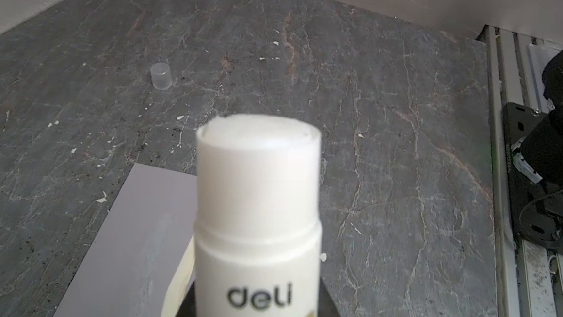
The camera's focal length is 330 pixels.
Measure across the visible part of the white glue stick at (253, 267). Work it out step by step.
True span ≈ 2.2 cm
Edge pixels: (195, 267), (319, 267)
Apparent span = 319 − 195 = 124 px
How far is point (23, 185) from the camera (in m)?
0.34
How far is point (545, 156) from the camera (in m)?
0.34
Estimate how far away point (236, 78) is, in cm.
46.7
